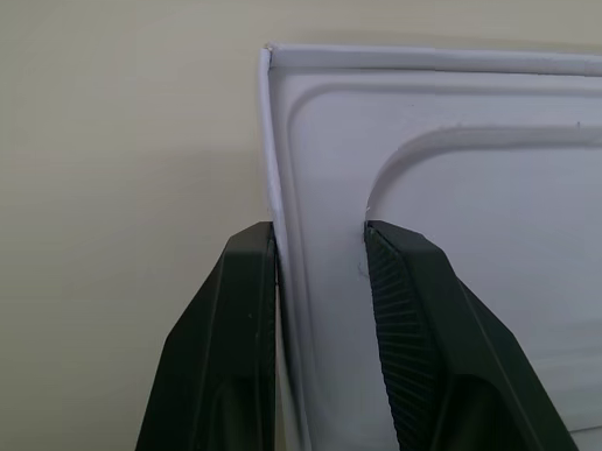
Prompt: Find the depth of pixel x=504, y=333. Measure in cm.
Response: ~6.7 cm.

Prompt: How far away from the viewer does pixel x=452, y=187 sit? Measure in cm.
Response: ~11.5 cm.

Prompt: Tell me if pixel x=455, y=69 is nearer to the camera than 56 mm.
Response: No.

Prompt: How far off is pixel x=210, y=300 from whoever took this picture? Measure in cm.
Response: ~7.1 cm.

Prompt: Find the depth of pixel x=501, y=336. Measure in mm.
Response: ~67 mm.

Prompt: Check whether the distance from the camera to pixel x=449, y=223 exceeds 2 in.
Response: Yes.

